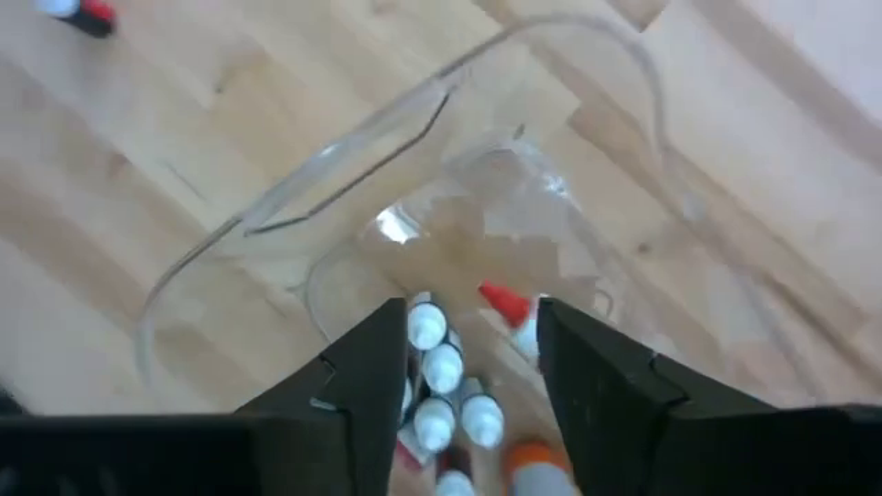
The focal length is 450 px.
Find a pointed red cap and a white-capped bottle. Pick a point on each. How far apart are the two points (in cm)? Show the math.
Pointed red cap: at (510, 303), depth ≈ 20.5 cm
White-capped bottle: at (483, 418), depth ≈ 19.0 cm
Offset across the image ≈ 4.9 cm
Depth offset = 20.5 - 19.0 = 1.5 cm
Straight-line distance = √(offset across the image² + depth offset²) = √(4.9² + 1.5²) = 5.1 cm
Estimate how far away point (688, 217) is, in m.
0.225
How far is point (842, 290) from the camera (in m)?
0.225
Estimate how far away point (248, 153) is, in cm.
22.9
